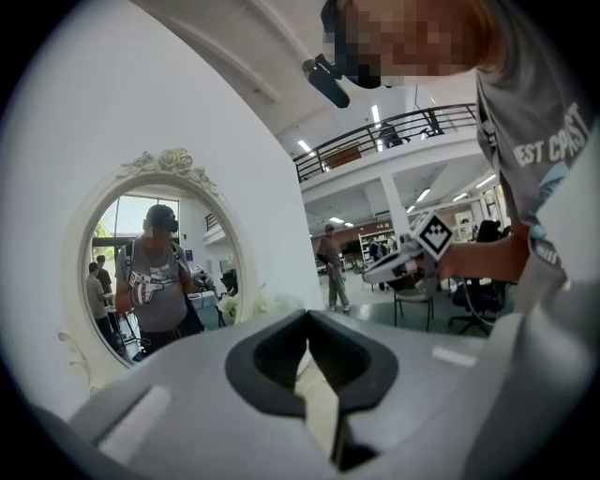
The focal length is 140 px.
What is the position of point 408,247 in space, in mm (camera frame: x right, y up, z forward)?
(207, -8, 238)

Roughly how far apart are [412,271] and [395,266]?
40 millimetres

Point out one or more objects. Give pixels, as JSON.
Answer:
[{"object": "mirror", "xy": [155, 271]}]

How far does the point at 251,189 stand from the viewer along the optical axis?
0.685 metres

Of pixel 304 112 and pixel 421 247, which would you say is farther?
pixel 304 112

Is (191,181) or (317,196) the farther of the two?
(317,196)

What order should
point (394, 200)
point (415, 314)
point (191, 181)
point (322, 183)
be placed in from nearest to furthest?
point (191, 181), point (415, 314), point (394, 200), point (322, 183)

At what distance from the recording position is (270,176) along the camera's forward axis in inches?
33.83

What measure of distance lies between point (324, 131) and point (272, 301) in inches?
177.82

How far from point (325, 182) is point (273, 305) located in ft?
8.790

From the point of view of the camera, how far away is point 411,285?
25.0 cm

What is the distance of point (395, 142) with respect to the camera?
2206mm

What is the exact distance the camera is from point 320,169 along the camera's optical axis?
284.3 cm

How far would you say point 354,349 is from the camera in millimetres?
61

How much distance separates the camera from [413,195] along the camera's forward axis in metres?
3.341

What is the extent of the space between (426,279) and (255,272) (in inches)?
23.00

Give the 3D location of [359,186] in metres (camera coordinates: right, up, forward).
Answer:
(1.111, 1.094, 2.509)

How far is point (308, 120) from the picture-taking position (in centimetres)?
302.7
